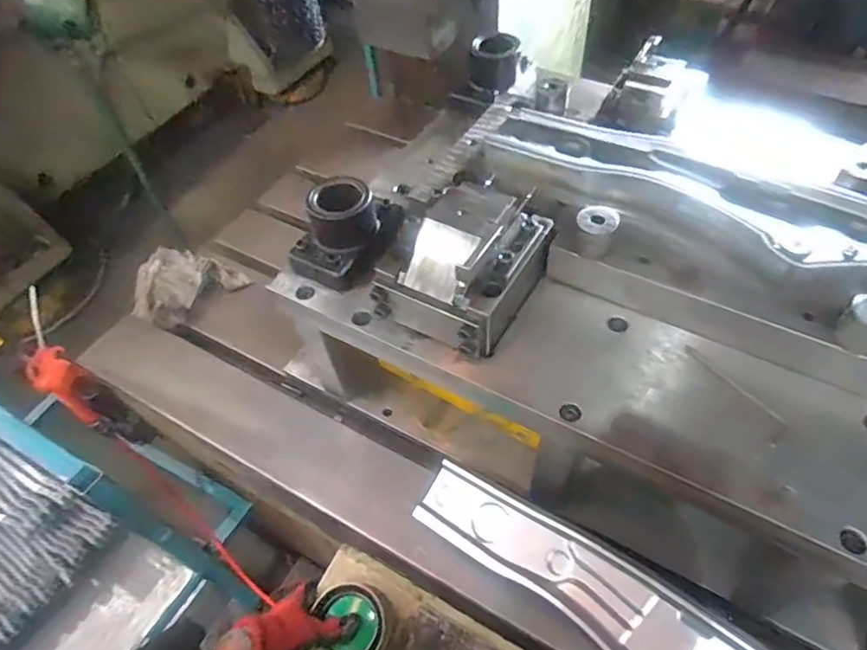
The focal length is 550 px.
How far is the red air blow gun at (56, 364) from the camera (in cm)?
84.4
